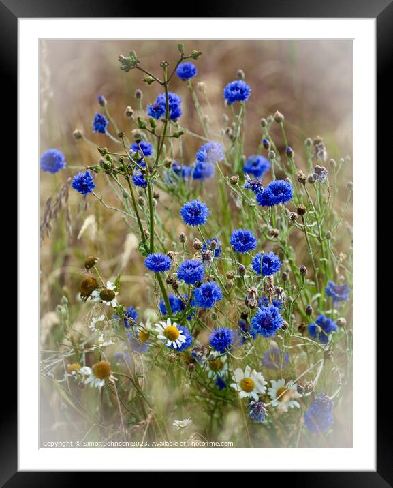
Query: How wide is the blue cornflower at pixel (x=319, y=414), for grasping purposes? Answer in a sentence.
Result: It measures about 0.1 feet.
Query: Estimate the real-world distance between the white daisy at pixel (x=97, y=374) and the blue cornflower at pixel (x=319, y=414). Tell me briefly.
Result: Around 1.0 feet.
